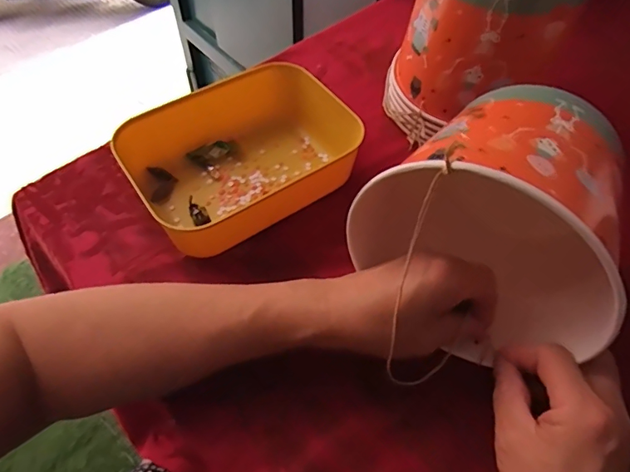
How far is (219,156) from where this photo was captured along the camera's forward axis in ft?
1.475

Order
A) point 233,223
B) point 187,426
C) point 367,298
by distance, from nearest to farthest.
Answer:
point 367,298
point 187,426
point 233,223

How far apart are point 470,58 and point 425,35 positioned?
50 mm

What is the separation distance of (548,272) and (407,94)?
21.0cm

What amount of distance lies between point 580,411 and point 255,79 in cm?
36.8

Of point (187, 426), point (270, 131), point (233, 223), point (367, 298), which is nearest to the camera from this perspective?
point (367, 298)

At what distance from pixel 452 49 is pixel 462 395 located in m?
0.276

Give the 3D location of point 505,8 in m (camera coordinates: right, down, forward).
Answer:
(0.144, -0.172, 0.355)

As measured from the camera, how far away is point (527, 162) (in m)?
0.253

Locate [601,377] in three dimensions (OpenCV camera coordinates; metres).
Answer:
(0.171, 0.084, 0.280)

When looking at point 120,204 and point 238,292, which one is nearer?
point 238,292

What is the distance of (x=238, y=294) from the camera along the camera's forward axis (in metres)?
0.309

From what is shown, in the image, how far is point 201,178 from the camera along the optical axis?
1.432ft

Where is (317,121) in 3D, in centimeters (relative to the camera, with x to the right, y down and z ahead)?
(0.2, -11.6, 47.8)

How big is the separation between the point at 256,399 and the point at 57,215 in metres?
0.248

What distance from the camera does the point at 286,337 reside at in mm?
292

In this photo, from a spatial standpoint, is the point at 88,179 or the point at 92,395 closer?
the point at 92,395

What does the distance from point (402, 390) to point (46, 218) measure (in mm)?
330

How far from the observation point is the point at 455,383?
1.077ft

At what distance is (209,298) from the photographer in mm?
307

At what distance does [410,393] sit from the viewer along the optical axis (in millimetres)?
327

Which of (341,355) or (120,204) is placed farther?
(120,204)

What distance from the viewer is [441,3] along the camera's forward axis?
0.389 metres
